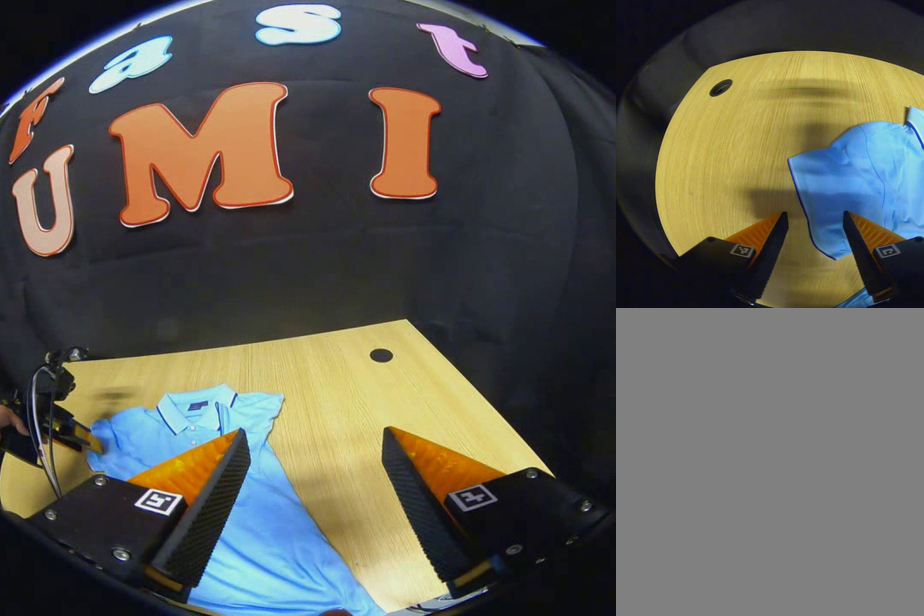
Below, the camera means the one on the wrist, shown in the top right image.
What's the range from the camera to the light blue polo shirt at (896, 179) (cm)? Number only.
10.8
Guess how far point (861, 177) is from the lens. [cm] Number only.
12.7
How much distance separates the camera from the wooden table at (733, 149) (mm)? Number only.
192
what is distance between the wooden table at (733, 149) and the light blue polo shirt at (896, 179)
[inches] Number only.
8.7
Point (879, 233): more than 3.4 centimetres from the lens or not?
yep
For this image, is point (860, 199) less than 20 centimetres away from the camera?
yep
